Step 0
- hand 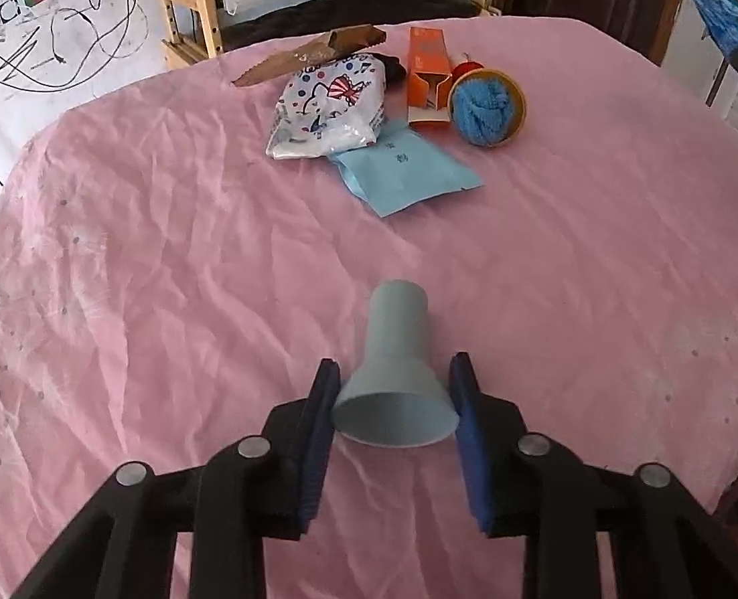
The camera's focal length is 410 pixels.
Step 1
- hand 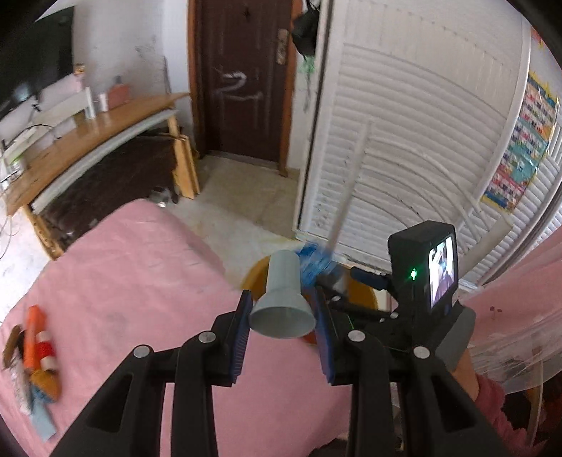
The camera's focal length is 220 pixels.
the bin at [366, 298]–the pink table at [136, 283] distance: 0.366 metres
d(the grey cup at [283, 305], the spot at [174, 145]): 1.405 metres
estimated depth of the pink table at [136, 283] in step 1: 0.207 metres
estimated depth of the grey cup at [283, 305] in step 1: 0.096 metres
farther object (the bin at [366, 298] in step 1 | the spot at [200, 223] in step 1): The spot at [200, 223] in step 1
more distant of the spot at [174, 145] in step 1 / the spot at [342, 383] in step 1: The spot at [174, 145] in step 1
